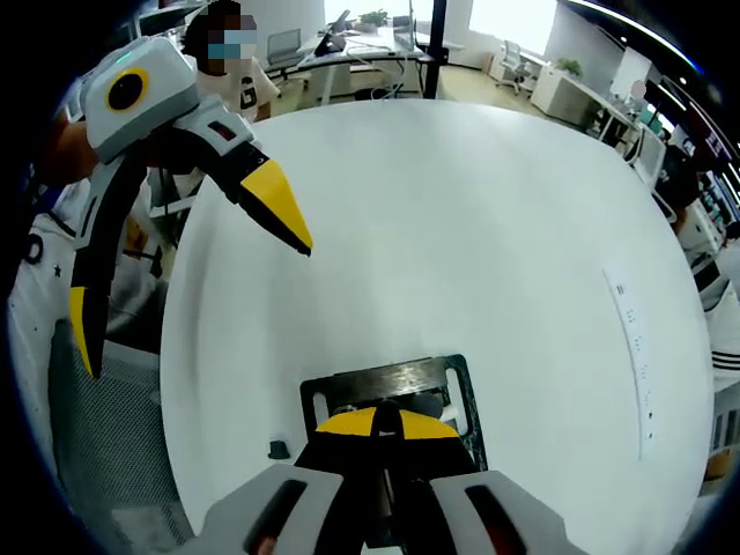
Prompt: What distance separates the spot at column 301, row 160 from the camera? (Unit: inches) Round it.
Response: 12 in.

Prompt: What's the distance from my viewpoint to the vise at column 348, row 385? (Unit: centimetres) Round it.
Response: 15 cm.

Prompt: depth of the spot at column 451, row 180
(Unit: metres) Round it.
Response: 0.29 m.

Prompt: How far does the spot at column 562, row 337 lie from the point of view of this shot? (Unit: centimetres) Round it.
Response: 21 cm.

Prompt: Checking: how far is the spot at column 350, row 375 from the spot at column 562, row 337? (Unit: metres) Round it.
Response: 0.22 m.

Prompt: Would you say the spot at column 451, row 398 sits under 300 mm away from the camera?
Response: Yes.

